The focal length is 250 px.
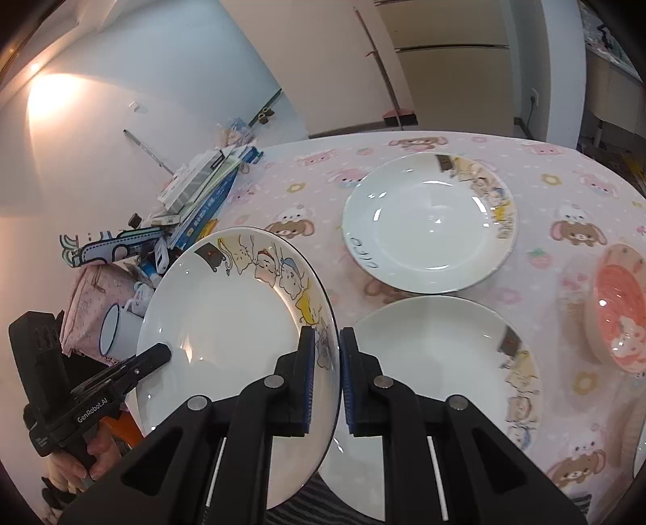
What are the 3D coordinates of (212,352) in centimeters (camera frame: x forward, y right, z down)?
(18.0, -8.9, 6.8)

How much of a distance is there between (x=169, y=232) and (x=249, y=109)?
9.901 ft

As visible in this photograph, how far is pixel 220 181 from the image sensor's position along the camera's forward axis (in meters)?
0.492

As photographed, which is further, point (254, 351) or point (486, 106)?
point (486, 106)

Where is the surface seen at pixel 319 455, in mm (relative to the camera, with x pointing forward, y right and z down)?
(92, -1, 87)

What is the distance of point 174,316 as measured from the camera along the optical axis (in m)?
0.198

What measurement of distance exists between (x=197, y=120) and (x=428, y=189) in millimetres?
2747

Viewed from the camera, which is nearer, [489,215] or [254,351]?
[254,351]

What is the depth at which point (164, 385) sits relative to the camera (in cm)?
17.4

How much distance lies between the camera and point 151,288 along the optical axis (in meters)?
0.425

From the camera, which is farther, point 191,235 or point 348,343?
point 191,235

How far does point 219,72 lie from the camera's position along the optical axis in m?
2.108

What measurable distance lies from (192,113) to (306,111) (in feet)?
4.560

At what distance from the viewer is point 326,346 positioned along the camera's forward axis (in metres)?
0.119

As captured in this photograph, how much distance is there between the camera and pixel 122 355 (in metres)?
0.311

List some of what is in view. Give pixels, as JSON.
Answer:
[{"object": "pink bowl", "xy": [617, 310]}]

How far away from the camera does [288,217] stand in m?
0.385

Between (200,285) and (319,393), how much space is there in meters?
0.143
